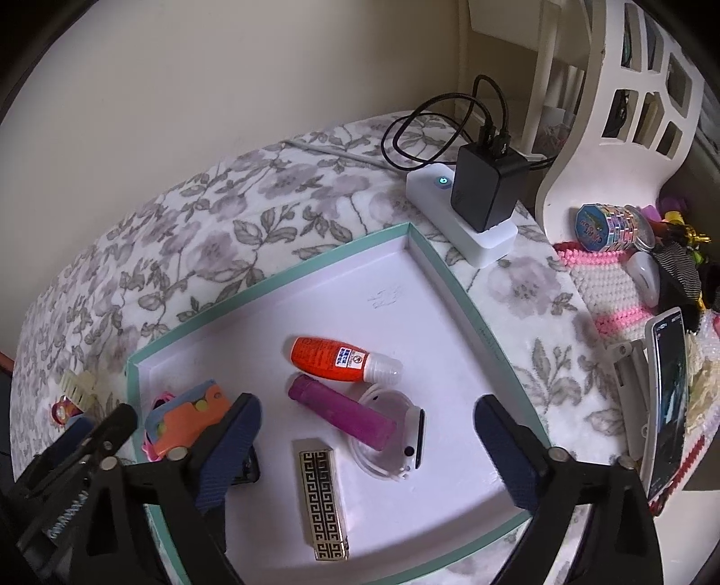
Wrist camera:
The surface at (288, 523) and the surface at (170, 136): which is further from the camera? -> The surface at (170, 136).
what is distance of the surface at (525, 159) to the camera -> ~15.2 centimetres.
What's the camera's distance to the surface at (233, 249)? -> ~26.4 centimetres.
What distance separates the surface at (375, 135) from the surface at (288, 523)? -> ~45.2 centimetres.
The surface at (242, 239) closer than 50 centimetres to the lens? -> Yes.
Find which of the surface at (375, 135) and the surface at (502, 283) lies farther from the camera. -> The surface at (375, 135).
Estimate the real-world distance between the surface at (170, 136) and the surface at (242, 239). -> ~28.8 centimetres.
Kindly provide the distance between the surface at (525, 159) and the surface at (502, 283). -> ~10.7 centimetres.
